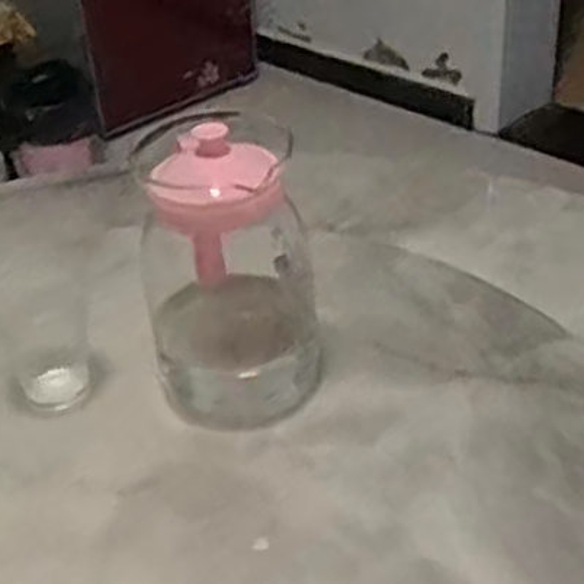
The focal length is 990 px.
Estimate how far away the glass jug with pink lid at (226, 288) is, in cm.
70.3
